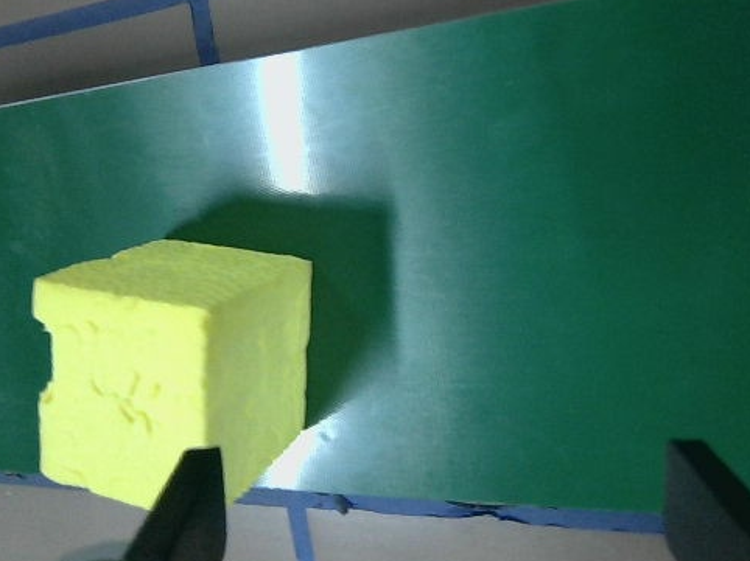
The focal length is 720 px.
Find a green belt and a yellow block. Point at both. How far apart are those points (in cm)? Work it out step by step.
Green belt: pixel (537, 244), depth ≈ 20.9 cm
Yellow block: pixel (173, 376), depth ≈ 19.1 cm
Difference across the image ≈ 10.6 cm
Depth difference = 20.9 - 19.1 = 1.8 cm
Total distance = √(difference across the image² + depth difference²) = √(10.6² + 1.8²) = 10.8 cm
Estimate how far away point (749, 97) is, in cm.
18.4
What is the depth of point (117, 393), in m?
0.20
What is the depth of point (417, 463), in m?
0.23
